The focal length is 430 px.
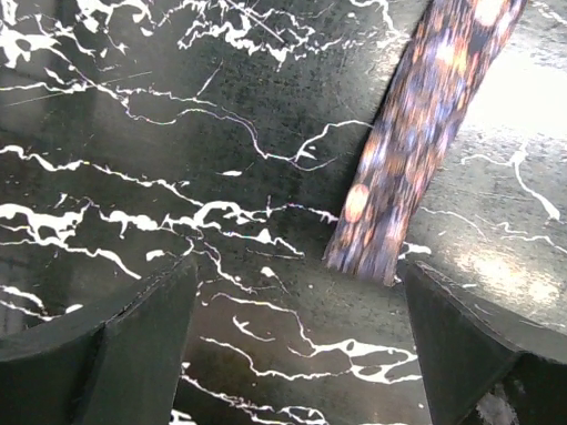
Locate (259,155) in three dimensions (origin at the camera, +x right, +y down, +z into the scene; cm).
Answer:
(-1.3, -3.1, 23.6)

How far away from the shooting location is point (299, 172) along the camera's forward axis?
0.23 meters

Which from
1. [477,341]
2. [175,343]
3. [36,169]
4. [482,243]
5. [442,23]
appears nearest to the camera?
[477,341]

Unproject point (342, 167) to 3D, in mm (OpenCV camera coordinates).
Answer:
(31, -24, 230)

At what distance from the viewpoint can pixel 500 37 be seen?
0.667ft

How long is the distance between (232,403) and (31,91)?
220mm

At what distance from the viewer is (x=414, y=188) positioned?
225 millimetres

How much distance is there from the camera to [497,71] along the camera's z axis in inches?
8.15

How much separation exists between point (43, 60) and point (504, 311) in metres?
0.26

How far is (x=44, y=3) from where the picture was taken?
236mm

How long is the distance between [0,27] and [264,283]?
7.96 inches

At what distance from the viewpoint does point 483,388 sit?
0.278 feet

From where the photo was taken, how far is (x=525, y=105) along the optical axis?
20.8cm

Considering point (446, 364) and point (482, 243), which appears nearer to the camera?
point (446, 364)

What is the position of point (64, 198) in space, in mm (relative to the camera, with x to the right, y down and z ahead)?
(-128, -8, 260)

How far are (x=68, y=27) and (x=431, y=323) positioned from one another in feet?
0.77

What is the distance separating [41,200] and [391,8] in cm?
22.4

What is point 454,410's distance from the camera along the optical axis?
0.10 m

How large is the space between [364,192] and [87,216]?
0.16 m

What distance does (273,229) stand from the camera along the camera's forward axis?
9.62 inches

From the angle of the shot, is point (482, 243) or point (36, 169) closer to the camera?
point (482, 243)

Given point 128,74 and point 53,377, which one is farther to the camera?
point 128,74

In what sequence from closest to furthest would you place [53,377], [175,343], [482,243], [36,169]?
[53,377] < [175,343] < [482,243] < [36,169]
